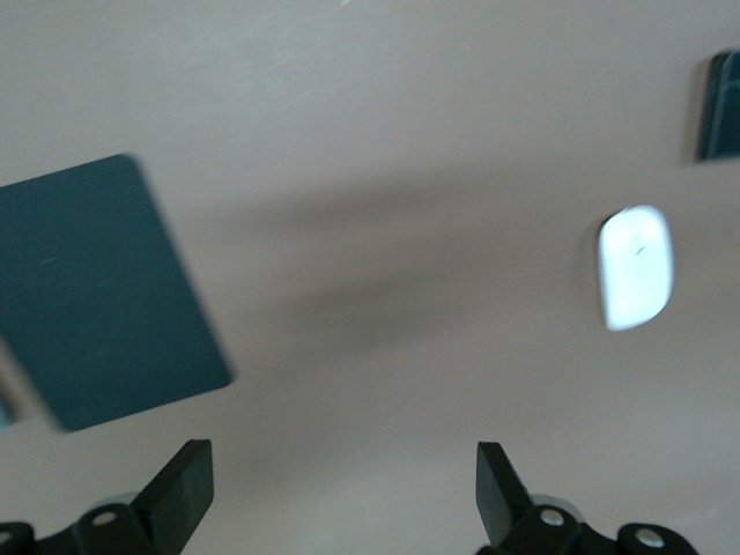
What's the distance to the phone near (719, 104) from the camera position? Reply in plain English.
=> About 35.9 centimetres from the camera.
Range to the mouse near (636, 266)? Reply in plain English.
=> Maybe 39.8 centimetres.
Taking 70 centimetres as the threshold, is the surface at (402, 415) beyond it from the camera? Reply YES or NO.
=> NO
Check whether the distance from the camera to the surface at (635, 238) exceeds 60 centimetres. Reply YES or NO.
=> NO
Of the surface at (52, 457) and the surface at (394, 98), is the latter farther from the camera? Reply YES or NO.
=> NO
